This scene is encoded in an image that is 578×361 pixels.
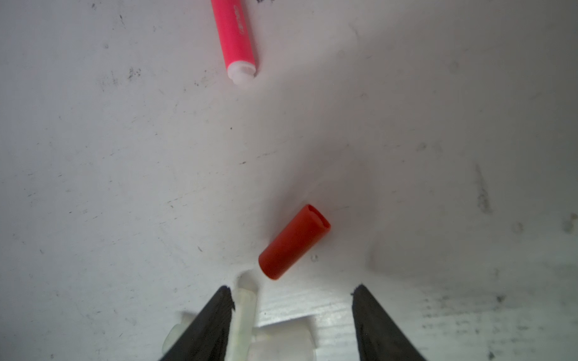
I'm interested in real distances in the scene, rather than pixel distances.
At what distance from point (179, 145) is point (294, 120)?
0.074 meters

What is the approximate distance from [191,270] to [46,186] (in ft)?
0.449

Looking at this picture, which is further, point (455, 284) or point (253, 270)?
point (253, 270)

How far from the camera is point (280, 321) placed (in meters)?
0.123

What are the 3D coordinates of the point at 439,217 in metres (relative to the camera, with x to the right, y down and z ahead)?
(0.071, 0.016, 0.099)

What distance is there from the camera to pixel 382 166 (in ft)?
0.341

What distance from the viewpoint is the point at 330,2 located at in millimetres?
106

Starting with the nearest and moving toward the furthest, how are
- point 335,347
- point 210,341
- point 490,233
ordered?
point 210,341 → point 490,233 → point 335,347

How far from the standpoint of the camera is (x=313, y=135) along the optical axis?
11.2 centimetres

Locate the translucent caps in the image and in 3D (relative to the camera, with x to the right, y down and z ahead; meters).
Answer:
(243, 316), at (-0.027, 0.074, 0.126)

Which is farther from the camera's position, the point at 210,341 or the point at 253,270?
the point at 253,270

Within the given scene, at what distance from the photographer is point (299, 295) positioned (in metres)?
0.119

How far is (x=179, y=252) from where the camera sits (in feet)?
0.450

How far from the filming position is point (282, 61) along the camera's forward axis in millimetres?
114

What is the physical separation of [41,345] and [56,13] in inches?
9.45

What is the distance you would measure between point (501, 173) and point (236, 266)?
0.139 metres

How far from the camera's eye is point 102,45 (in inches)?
5.69

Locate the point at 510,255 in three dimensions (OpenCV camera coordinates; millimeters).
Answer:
(98, 31, 93)
